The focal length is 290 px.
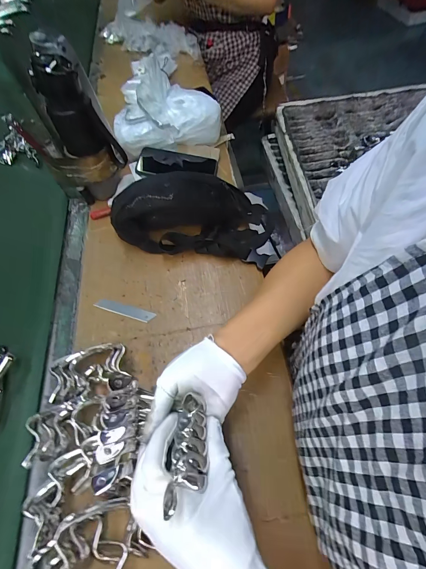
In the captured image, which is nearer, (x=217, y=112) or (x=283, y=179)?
(x=217, y=112)

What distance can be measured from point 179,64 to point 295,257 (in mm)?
846

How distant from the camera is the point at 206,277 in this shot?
1.621ft

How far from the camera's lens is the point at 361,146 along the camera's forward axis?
29.84 inches

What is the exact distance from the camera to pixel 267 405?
39.1 centimetres

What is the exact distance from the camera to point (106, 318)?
464 millimetres

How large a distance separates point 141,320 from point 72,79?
0.39 metres

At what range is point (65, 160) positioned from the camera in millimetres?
517

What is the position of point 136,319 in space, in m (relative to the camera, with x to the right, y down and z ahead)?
(-0.122, 0.055, 0.461)

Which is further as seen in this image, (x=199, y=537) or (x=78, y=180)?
(x=78, y=180)

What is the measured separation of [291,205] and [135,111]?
45.4 centimetres

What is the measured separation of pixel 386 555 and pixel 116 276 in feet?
1.54

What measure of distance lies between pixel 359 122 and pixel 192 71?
1.715 feet

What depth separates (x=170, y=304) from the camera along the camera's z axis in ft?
1.54

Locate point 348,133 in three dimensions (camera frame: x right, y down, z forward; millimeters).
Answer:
(391, -436, 830)

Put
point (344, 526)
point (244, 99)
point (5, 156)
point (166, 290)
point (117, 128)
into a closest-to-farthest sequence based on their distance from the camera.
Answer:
point (344, 526) → point (166, 290) → point (117, 128) → point (5, 156) → point (244, 99)

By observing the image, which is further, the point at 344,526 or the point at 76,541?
the point at 76,541

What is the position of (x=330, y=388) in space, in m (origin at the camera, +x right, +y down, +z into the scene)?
(0.097, 0.086, 0.239)

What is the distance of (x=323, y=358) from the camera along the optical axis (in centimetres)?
24.6

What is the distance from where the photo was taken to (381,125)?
84.5 cm

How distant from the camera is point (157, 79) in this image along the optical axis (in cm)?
63.5

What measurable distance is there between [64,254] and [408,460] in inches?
22.19

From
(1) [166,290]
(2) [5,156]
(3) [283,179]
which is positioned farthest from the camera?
(3) [283,179]
